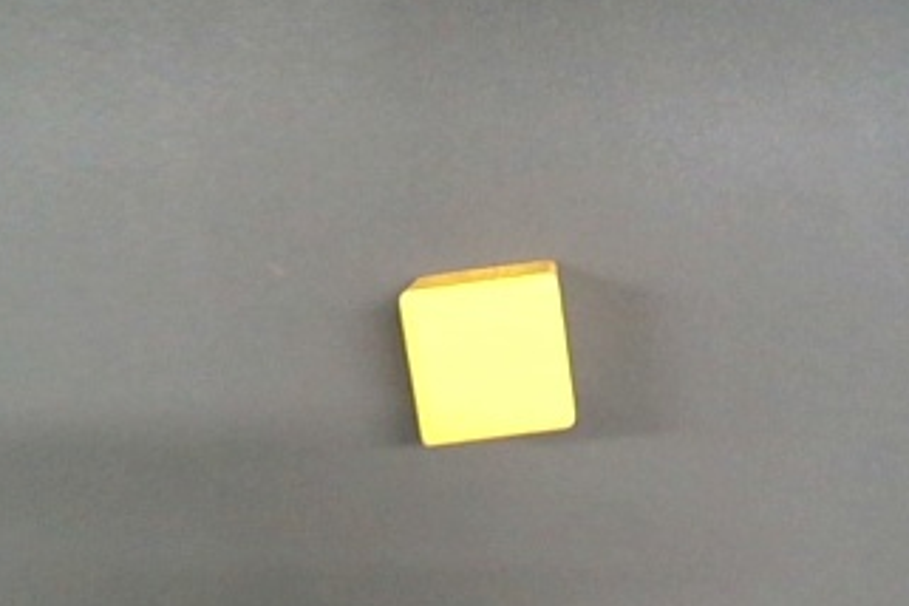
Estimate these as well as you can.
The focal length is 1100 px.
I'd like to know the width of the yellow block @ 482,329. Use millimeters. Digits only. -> 50
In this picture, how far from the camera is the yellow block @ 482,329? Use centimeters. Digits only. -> 34.1
